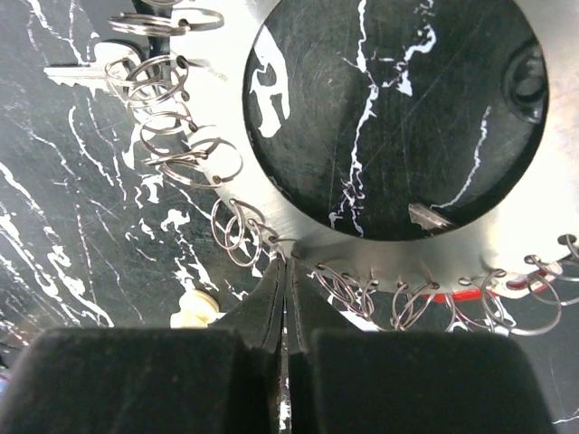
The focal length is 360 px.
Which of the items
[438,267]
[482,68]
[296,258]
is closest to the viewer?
[482,68]

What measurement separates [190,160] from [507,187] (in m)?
0.112

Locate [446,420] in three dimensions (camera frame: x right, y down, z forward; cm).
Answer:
(1.2, 1.6, 2.8)

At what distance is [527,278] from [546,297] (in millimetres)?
14

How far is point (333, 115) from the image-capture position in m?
0.112

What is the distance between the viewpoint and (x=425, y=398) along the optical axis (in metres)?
0.029

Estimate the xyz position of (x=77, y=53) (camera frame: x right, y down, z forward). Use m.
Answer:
(-0.080, -0.063, 0.131)

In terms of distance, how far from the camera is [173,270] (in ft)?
0.677

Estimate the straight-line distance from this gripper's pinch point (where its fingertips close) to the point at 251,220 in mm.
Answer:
25

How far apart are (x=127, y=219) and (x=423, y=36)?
0.536 feet

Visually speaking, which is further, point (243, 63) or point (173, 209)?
point (173, 209)

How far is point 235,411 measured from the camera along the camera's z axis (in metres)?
0.036

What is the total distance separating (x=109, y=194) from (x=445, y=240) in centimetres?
15.9

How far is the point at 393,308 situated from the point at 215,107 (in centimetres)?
11.2

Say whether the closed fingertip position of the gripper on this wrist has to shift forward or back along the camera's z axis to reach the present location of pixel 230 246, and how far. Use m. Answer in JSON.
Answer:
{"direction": "forward", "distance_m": 0.023}

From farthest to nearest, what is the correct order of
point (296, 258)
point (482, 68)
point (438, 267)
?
point (296, 258)
point (438, 267)
point (482, 68)

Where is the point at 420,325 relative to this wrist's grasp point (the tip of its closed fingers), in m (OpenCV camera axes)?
(0.061, 0.029, 0.013)

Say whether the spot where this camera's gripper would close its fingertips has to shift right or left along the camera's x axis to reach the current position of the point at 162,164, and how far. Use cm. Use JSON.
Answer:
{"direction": "left", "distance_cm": 5.3}

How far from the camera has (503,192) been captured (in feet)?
0.354

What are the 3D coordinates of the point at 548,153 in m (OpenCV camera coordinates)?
(0.071, -0.019, 0.096)

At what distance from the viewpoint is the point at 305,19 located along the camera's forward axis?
9.8 cm

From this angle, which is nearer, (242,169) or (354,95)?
(354,95)

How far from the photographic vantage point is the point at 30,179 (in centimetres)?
19.8

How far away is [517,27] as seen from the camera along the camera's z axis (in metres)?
0.083

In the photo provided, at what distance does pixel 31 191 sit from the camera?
8.08 inches

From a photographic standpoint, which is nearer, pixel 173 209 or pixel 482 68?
pixel 482 68
